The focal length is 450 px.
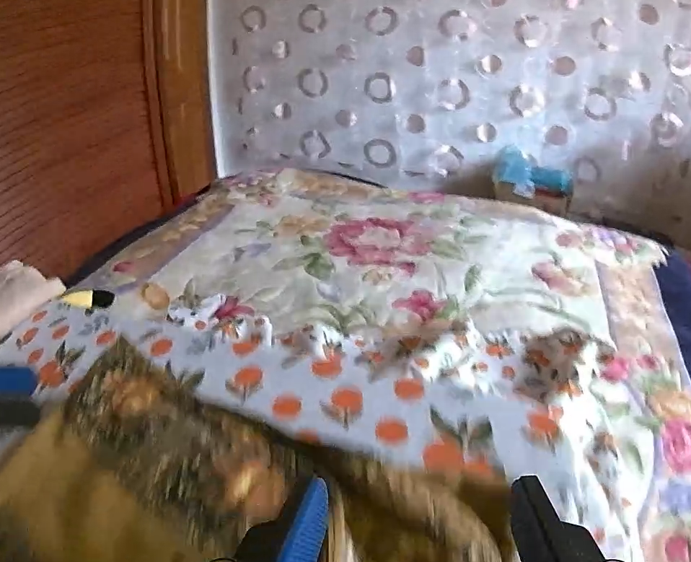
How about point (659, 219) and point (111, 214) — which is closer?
point (111, 214)

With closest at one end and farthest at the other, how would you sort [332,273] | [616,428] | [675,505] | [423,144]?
[675,505] → [616,428] → [332,273] → [423,144]

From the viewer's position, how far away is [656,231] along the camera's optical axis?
5.225 ft

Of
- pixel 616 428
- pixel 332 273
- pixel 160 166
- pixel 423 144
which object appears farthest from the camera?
pixel 423 144

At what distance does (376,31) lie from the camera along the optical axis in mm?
1694

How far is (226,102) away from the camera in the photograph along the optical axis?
6.813ft

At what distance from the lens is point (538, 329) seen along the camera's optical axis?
81.2 cm

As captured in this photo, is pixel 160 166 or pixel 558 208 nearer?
pixel 160 166

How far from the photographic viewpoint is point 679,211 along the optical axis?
1514 mm

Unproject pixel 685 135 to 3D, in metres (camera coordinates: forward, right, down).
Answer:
(1.366, 1.293, -0.674)

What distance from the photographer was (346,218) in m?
1.251

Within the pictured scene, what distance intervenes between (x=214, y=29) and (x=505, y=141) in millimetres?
1454

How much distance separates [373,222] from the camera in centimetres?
122.2

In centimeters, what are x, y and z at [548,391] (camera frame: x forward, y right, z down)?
(63.7, 31.6, 16.6)

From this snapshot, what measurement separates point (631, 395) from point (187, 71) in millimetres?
2055

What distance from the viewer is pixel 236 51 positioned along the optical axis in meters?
1.927

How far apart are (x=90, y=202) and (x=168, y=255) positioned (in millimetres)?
278

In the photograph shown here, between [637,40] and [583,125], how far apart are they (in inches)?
17.50

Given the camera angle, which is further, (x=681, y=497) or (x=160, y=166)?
(x=160, y=166)

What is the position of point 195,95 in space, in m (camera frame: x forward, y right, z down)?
(1.920, -0.718, -0.891)

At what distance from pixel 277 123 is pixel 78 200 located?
1.222 metres

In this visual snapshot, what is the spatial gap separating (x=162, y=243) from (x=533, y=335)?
36.35 inches

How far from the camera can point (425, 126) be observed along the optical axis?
1837 mm
